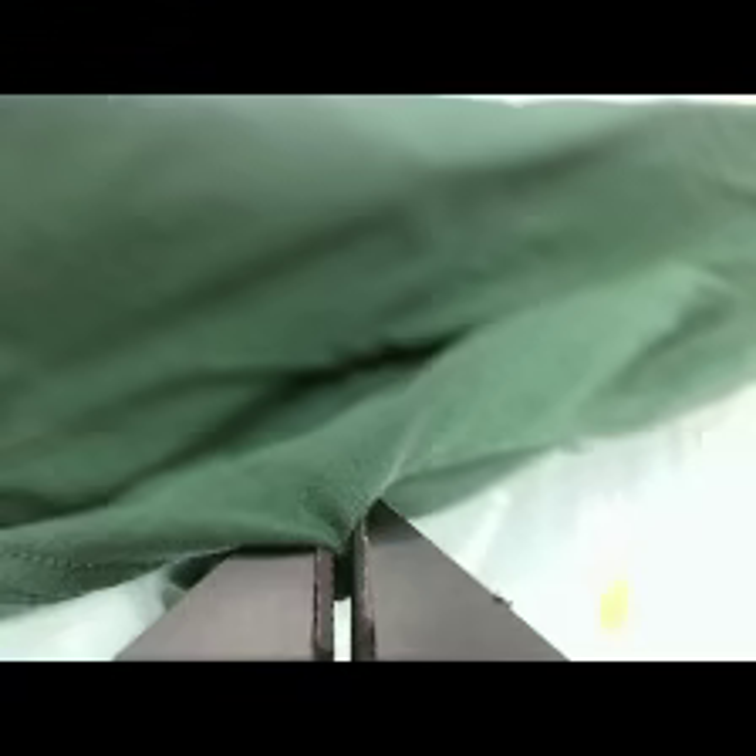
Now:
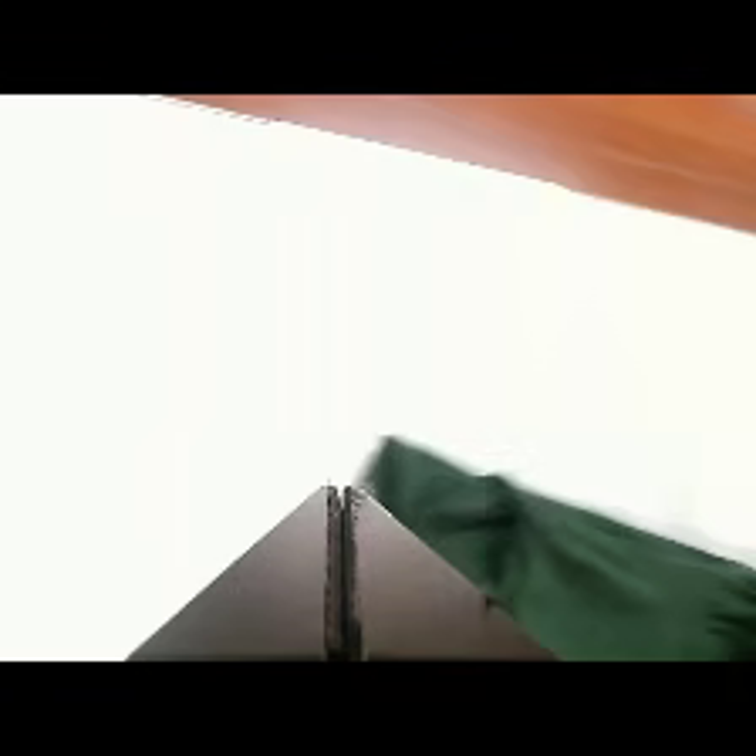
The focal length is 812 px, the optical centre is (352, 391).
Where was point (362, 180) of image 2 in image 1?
out of view
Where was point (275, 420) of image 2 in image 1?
out of view
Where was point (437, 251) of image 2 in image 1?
out of view
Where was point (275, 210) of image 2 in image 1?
out of view
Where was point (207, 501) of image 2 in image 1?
out of view
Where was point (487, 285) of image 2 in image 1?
out of view
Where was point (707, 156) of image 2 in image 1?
out of view
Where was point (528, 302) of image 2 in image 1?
out of view
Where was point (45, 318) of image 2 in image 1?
out of view
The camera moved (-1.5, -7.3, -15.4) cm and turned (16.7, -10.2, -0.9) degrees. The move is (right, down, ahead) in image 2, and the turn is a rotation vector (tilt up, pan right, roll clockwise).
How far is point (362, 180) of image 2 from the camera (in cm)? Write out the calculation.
In image 1: out of view, so can't triangulate
Estimated depth ≈ 52.8 cm
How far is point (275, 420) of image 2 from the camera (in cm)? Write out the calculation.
In image 1: out of view, so can't triangulate
Estimated depth ≈ 46.2 cm
